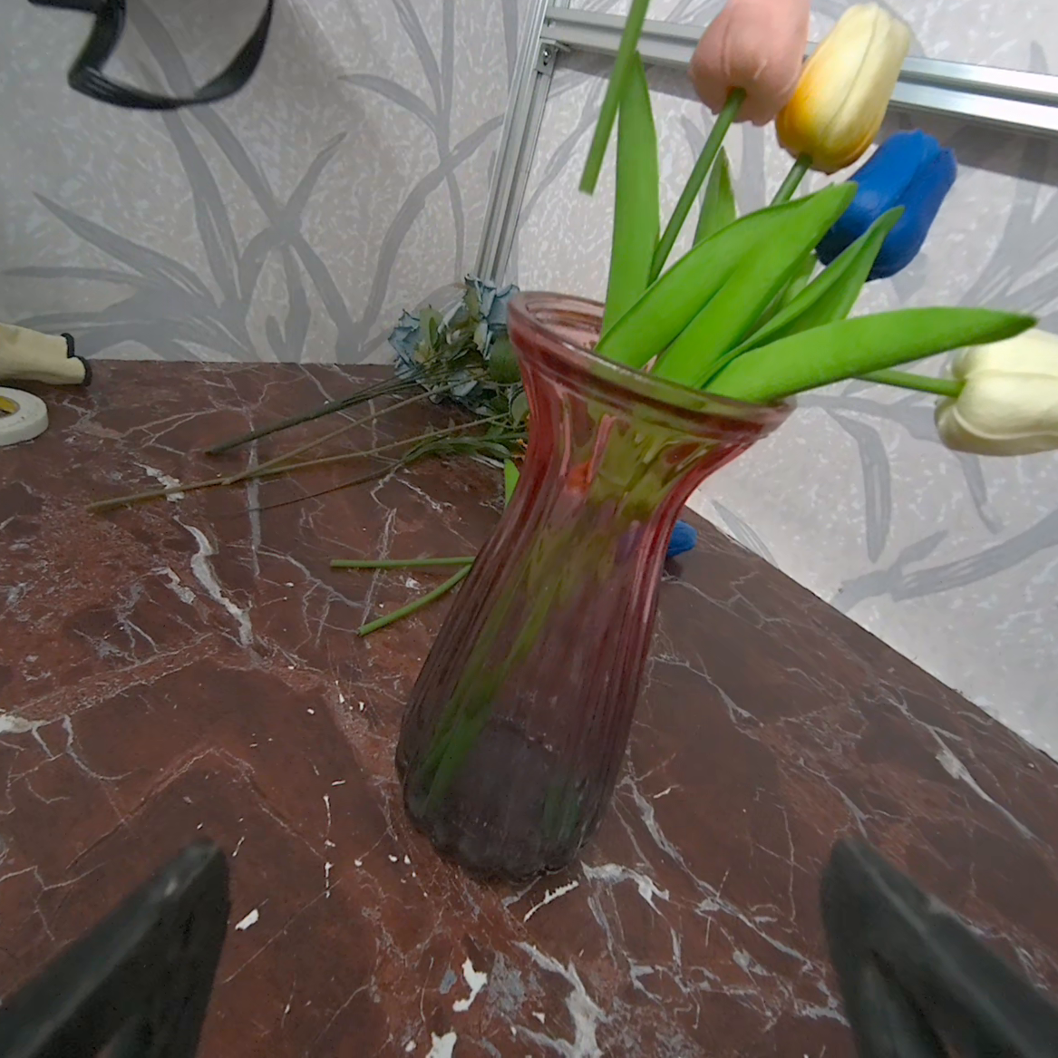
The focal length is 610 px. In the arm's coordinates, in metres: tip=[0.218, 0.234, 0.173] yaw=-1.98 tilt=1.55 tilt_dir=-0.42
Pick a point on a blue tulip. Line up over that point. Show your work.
Blue tulip: at (907, 176)
Going straight down, the gripper lands: below the image
Gap right in the image ~ 0.102 m
Gap up in the image ~ 0.161 m
Image right, in the arm's axes = (cos(yaw), sin(yaw)) = (cos(-1.98), sin(-1.98)) = (-0.398, -0.917)
Image up, in the arm's axes = (-sin(yaw), cos(yaw)) = (0.917, -0.398)
Move = gap right * image right + gap up * image up = 0.102 * (-0.398, -0.917) + 0.161 * (0.917, -0.398) = (0.107, -0.158) m
New position = tip + move = (0.218, 0.234) + (0.107, -0.158) = (0.325, 0.076) m
Length of the move = sqrt(0.107**2 + (-0.158)**2) = 0.191 m
Lined up before the move (within 0.02 m)? 0.191 >= 0.02, so no
